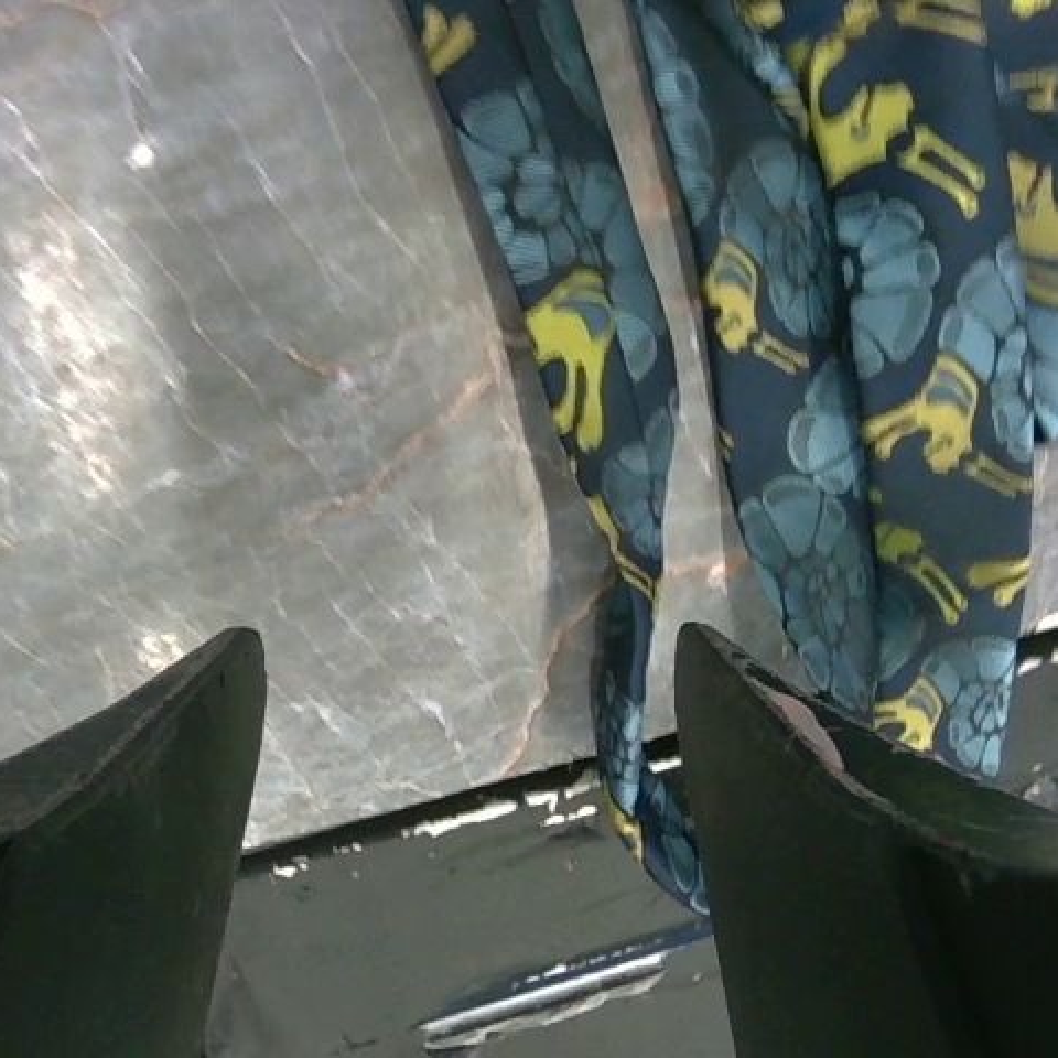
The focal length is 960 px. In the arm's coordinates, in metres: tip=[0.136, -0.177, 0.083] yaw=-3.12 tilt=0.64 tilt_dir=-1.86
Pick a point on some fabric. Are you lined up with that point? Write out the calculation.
Fabric: pixel (990, 177)
Where the gripper would land, going straight down: (395, 527)
Offset right in the picture ≈ 0.114 m
Offset up in the picture ≈ 0.075 m
Picture right, in the arm's axes = (cos(yaw), sin(yaw)) = (cos(-3.12), sin(-3.12)) = (-1.000, -0.022)
Picture up, in the arm's axes = (-sin(yaw), cos(yaw)) = (0.022, -1.000)
Move = offset right × picture right + offset up × picture up = 0.114 × (-1.000, -0.022) + 0.075 × (0.022, -1.000) = (-0.112, -0.078) m
New position = tip + move = (0.136, -0.177) + (-0.112, -0.078) = (0.024, -0.255) m
Distance to move = √((-0.112)² + (-0.078)²) = 0.136 m
Lined up (within 0.02 m)? 0.136 ≥ 0.02, so no
